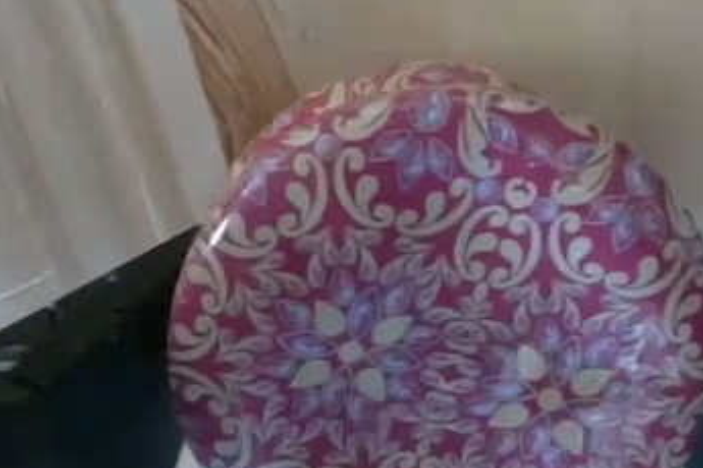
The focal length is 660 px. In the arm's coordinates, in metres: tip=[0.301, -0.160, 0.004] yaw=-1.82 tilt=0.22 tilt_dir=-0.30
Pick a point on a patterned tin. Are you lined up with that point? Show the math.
Patterned tin: at (447, 300)
Going straight down, the gripper lands at: (420, 269)
Offset right in the image ~ -0.001 m
Offset up in the image ~ 0.007 m (measured parallel to the ground, though from here the point appears below the landing spot)
Image right, in the arm's axes = (cos(yaw), sin(yaw)) = (cos(-1.82), sin(-1.82)) = (-0.247, -0.969)
Image up, in the arm's axes = (-sin(yaw), cos(yaw)) = (0.969, -0.247)
Move = offset right * image right + offset up * image up = -0.001 * (-0.247, -0.969) + 0.007 * (0.969, -0.247) = (0.007, -0.001) m
Target = tip + move = (0.301, -0.160) + (0.007, -0.001) = (0.308, -0.161) m
Distance to move = sqrt(0.007**2 + (-0.001)**2) = 0.007 m
Lined up (within 0.02 m)? 0.007 < 0.02, so yes
